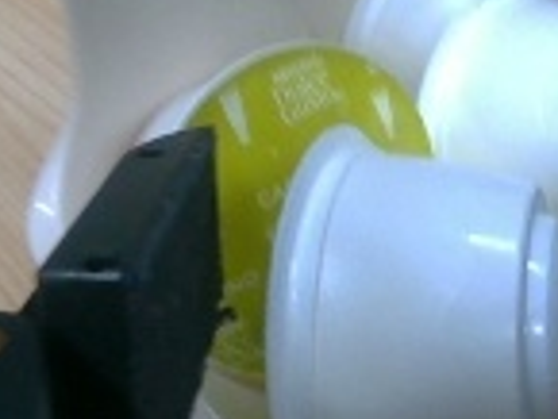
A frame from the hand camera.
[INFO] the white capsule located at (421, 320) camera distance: 0.095 m.
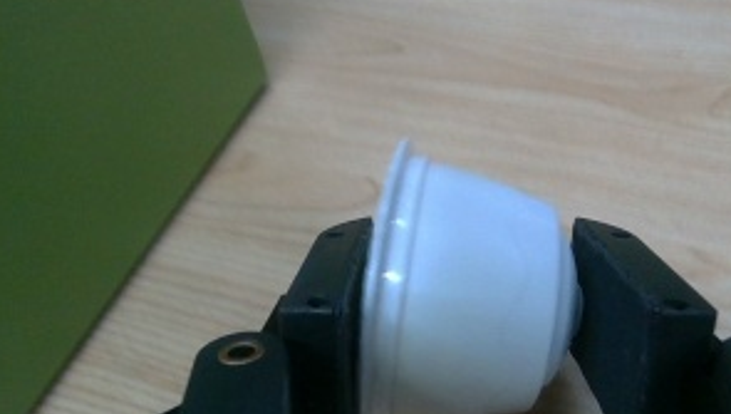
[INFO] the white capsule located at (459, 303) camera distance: 0.077 m.
